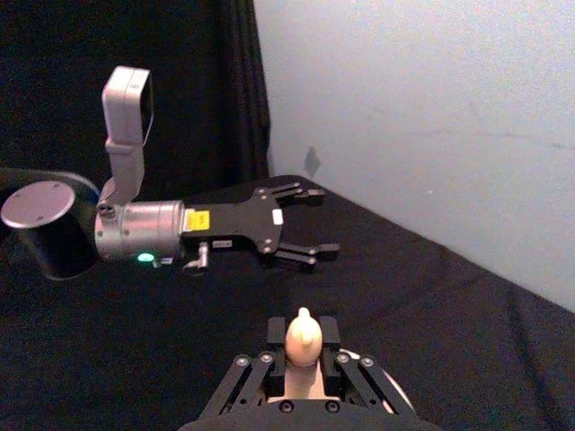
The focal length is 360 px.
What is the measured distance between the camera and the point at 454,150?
18.77 inches

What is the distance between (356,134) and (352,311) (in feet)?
1.166

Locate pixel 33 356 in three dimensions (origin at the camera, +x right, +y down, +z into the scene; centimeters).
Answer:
(-26.7, 14.9, 37.1)

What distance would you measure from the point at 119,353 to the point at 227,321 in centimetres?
11.8

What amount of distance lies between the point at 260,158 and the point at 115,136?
0.746m

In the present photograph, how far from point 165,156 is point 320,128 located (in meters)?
0.408

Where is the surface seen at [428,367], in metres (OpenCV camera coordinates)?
(0.135, 0.144, 0.333)

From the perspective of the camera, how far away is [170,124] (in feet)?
2.879

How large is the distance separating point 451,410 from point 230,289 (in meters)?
0.283

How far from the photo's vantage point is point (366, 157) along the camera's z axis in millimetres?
641

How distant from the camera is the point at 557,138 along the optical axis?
0.364 metres

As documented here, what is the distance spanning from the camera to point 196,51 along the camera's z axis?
0.852m

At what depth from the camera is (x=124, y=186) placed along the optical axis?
28.5 cm

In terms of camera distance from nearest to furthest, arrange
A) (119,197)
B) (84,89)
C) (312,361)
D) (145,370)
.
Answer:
(312,361)
(119,197)
(145,370)
(84,89)

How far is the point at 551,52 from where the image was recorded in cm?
34.9

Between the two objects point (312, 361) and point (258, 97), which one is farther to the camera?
point (258, 97)

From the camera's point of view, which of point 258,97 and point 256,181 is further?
point 258,97

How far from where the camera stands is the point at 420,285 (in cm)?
44.7

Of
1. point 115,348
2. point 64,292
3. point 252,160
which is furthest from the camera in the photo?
point 252,160

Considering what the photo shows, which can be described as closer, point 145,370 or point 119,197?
point 119,197

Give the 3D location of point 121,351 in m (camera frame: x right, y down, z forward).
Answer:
(-0.174, 0.145, 0.374)

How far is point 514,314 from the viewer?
0.387 m

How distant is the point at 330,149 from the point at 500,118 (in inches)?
14.28
